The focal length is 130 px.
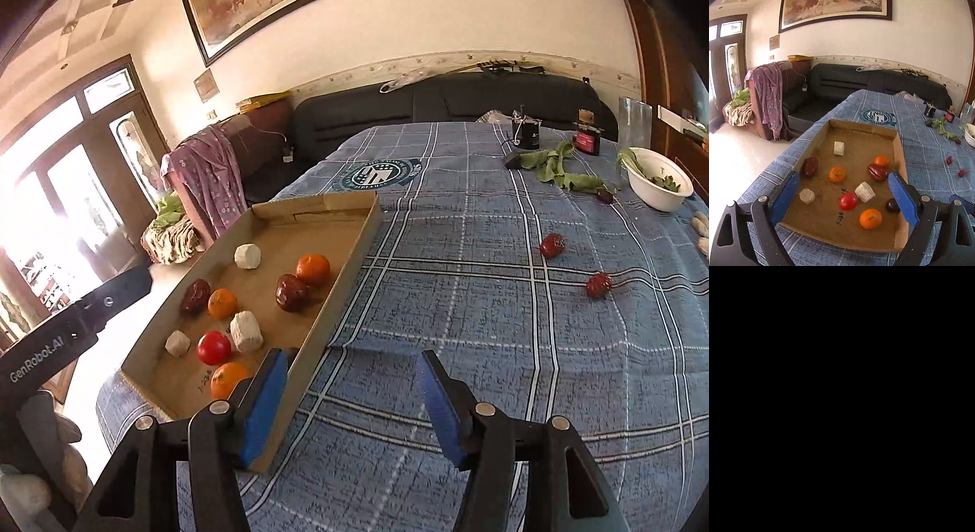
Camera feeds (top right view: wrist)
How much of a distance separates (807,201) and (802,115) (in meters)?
1.148

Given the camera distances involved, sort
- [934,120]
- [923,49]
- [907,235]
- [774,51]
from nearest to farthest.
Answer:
1. [907,235]
2. [934,120]
3. [923,49]
4. [774,51]

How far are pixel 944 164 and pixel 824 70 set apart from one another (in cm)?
160.6

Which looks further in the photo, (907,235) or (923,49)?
(923,49)

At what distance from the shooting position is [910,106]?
0.618m

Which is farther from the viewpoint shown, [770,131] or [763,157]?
[770,131]

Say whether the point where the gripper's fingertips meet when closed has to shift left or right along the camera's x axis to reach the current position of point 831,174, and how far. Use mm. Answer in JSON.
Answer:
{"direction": "left", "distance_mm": 21}

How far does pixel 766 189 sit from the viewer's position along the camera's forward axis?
0.645 feet

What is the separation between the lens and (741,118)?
139.7cm

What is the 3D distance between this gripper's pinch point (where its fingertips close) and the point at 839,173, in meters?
0.101

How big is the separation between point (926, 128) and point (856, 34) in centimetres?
154.4

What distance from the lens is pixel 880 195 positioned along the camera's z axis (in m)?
0.210

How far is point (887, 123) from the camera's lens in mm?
444

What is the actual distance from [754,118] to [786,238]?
5.234ft

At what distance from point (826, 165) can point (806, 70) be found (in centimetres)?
169.2

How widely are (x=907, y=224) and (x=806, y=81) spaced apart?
178.5 centimetres

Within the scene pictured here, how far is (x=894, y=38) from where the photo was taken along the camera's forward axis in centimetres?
113.5

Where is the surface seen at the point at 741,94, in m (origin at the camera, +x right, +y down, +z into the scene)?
(-1.725, -0.680, 1.589)

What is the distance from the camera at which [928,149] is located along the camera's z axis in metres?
0.325

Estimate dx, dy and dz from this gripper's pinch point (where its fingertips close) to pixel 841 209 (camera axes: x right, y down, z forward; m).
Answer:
(-0.003, 0.090, 0.056)

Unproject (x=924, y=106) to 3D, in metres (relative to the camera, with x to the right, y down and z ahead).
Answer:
(0.506, -0.170, 0.638)

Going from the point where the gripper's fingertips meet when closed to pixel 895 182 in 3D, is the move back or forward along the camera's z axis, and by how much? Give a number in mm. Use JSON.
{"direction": "back", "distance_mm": 36}

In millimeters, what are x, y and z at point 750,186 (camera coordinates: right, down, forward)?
(-197, 112, 197)

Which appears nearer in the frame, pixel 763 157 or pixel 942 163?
pixel 942 163

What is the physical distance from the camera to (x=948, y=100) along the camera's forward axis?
40.38 inches

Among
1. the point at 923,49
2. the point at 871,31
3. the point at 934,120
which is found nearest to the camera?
the point at 934,120

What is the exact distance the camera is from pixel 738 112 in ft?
4.636
